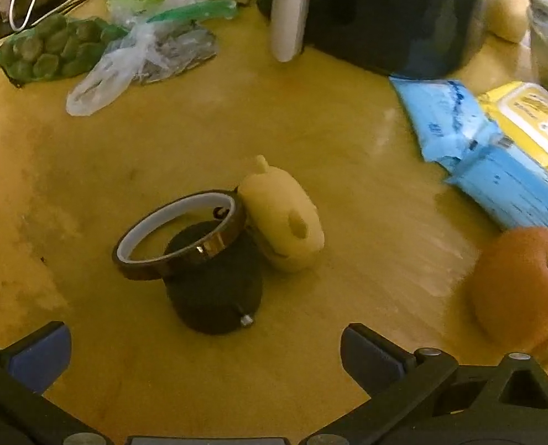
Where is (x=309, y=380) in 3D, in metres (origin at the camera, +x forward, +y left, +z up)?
(0.232, -0.023, -0.092)

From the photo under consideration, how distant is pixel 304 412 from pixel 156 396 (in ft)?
0.29

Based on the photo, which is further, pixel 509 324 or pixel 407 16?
pixel 407 16

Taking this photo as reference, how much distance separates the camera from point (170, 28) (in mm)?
401

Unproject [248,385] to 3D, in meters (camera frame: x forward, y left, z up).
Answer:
(0.229, 0.013, -0.095)

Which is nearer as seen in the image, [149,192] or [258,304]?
[258,304]

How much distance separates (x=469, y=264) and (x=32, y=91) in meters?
0.46

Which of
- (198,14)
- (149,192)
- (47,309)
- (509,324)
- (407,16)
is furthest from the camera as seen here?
(198,14)

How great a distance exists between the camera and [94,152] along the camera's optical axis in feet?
1.09

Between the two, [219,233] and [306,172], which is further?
[306,172]

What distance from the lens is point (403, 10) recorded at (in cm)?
33.3

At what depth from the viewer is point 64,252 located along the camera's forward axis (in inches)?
10.81

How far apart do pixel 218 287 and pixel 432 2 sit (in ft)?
1.02

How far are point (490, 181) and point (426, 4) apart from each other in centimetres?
17.1

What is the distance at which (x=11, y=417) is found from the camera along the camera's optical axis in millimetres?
54

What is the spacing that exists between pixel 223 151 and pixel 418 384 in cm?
27.8

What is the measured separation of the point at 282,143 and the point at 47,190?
20.1 cm

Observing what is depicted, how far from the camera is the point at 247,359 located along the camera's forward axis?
23.8cm

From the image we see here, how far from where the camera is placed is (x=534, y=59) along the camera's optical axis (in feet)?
1.17

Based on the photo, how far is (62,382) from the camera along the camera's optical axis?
221 millimetres

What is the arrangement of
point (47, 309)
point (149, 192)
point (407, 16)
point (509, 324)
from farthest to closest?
point (407, 16), point (149, 192), point (47, 309), point (509, 324)

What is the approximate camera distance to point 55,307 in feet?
0.82

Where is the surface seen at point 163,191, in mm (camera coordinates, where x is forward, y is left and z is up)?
(309, 84, 24)
